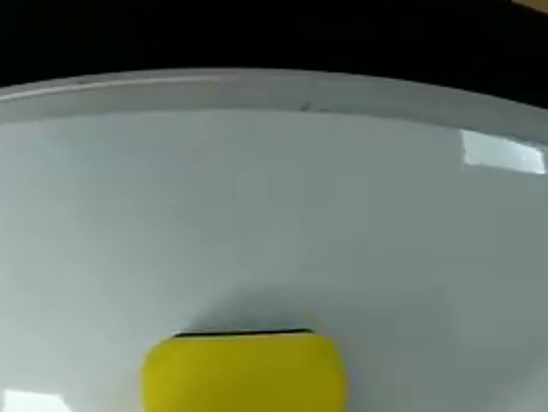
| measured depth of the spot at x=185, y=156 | 13 centimetres |
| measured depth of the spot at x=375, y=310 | 12 centimetres |
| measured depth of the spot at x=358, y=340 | 12 centimetres |
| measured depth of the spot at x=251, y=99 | 14 centimetres |
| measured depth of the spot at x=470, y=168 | 14 centimetres |
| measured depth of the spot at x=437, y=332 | 12 centimetres |
